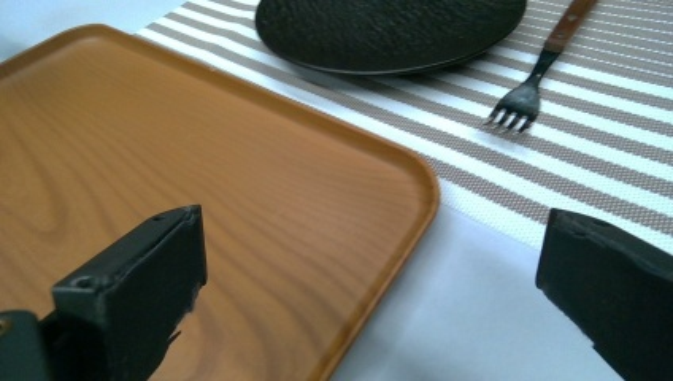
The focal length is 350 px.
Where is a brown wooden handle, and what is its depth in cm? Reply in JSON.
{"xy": [567, 34], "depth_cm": 23.7}
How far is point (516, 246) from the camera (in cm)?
16.0
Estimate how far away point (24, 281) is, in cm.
17.6
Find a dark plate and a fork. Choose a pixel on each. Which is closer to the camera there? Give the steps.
Dark plate: pixel (340, 35), depth ≈ 27.4 cm
Fork: pixel (515, 113), depth ≈ 21.0 cm
Compare the depths: 21.0 < 27.4
Closer: fork
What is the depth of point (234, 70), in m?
0.28
